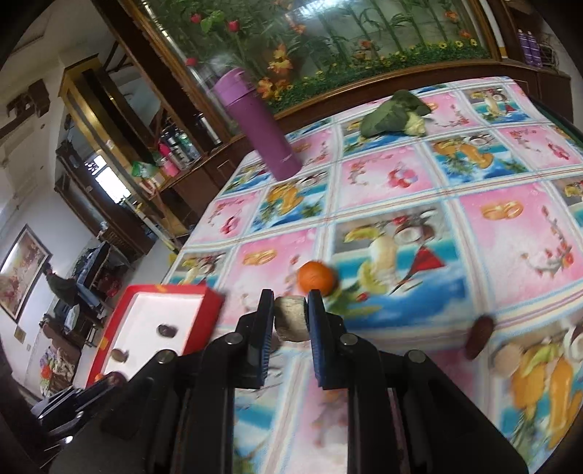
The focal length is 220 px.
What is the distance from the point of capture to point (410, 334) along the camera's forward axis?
0.135 meters

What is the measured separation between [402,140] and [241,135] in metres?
1.210

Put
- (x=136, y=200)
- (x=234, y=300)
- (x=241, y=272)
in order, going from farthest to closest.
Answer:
(x=136, y=200)
(x=241, y=272)
(x=234, y=300)

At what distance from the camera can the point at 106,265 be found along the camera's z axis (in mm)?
3137

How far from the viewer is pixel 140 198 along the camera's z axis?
1.905m

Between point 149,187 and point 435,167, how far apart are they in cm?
211.9

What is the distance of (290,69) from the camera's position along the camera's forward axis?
97.3 centimetres

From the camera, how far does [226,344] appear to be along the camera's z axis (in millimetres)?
75

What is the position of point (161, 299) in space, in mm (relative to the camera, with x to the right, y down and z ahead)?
(-211, 97, 320)

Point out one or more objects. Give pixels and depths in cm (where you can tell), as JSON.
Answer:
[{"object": "pale lumpy chunk", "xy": [290, 317], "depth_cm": 11.9}, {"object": "box", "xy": [171, 292], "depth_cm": 29.9}, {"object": "tablecloth", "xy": [503, 226]}]

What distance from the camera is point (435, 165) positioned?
0.770 ft

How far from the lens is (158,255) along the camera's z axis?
284.9 centimetres

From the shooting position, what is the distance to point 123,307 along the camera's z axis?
340mm

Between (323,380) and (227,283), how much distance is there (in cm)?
24.0

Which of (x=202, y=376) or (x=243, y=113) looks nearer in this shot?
(x=202, y=376)

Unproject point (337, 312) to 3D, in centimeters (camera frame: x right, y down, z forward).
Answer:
(4.2, 6.1, 18.1)

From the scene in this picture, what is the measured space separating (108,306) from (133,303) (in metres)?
3.472

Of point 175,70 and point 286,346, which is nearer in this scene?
point 286,346
